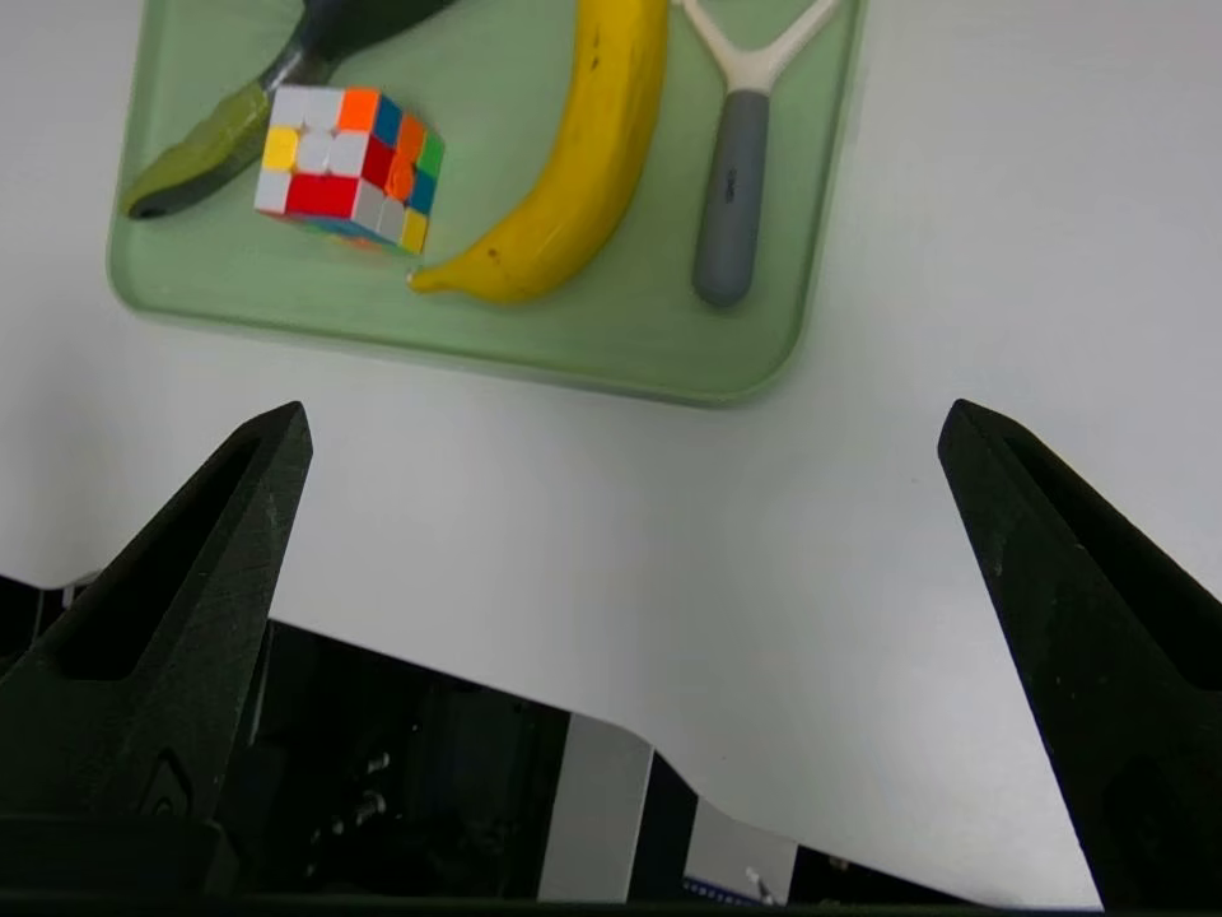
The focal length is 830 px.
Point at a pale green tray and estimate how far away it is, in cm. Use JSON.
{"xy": [621, 333], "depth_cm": 35.6}
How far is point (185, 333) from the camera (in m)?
0.451
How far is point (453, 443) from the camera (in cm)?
38.7
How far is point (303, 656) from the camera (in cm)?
44.7
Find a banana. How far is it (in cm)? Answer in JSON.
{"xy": [536, 250], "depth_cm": 33.6}
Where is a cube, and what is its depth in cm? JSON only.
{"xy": [349, 150], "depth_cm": 34.3}
